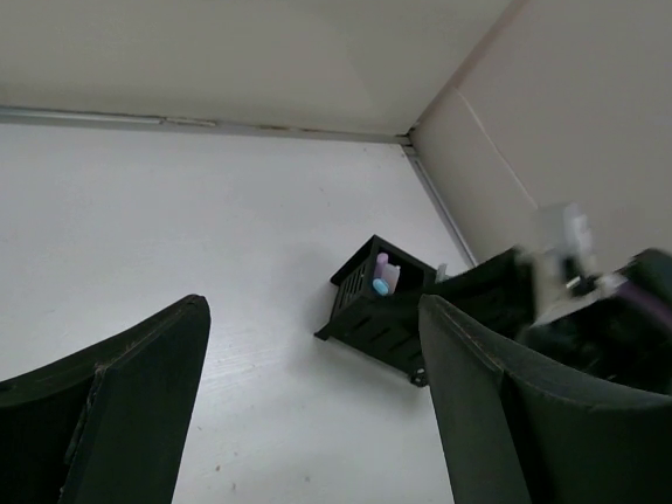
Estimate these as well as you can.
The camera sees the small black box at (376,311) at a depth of 22.2 inches.
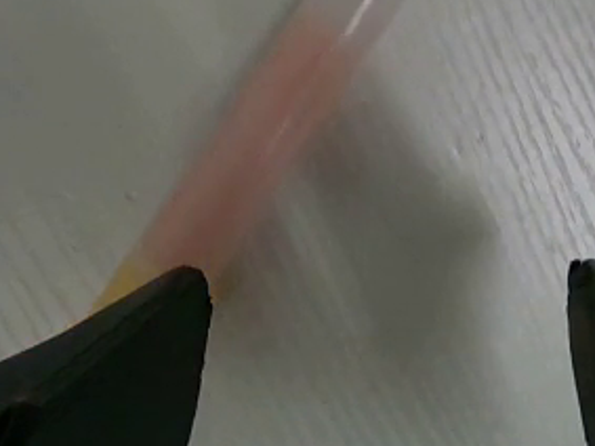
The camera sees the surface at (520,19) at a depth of 6.6 inches.
